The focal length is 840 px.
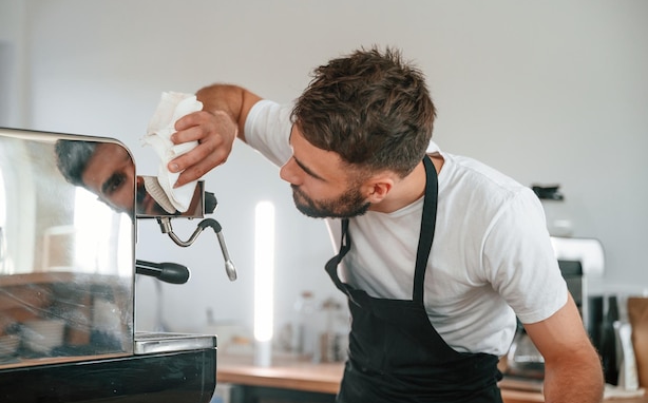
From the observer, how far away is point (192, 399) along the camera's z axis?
1.21 metres

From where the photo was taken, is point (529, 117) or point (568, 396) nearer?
point (568, 396)

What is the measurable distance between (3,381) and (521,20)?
2.28 meters

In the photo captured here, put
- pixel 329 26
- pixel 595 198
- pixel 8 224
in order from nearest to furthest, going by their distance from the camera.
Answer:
1. pixel 8 224
2. pixel 595 198
3. pixel 329 26

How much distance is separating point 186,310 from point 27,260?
2.75 meters

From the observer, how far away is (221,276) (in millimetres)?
3668

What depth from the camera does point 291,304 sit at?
345 centimetres

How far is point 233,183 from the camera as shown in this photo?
364 cm

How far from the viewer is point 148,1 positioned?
400 centimetres

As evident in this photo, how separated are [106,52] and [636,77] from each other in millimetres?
2600

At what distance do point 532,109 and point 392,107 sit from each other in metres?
1.48

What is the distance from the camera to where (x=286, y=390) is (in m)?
2.81

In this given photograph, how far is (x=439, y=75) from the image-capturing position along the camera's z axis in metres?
3.04

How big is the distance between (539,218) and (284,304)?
2078 millimetres

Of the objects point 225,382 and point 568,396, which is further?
point 225,382

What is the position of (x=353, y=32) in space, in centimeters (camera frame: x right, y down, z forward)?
(11, -65, 325)

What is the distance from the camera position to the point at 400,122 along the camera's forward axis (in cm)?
150

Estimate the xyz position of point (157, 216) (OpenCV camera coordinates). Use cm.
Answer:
(-25, 2, 128)

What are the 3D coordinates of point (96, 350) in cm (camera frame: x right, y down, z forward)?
(-30, 20, 112)

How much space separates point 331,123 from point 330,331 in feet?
6.04

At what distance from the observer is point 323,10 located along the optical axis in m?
3.36

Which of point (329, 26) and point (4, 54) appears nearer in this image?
point (329, 26)

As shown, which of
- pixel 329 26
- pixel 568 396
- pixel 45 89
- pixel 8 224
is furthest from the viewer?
pixel 45 89
